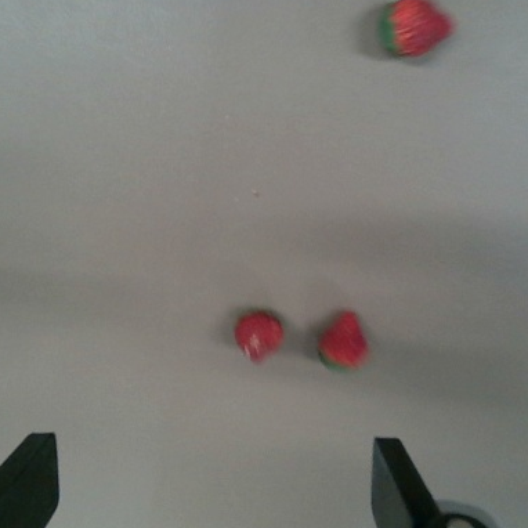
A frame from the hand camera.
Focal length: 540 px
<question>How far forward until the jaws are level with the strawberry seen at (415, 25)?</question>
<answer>Approximately 0.145 m</answer>
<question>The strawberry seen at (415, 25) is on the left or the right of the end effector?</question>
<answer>Right</answer>
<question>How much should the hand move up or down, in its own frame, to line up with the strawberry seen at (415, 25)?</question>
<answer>Up: 0.167 m</answer>
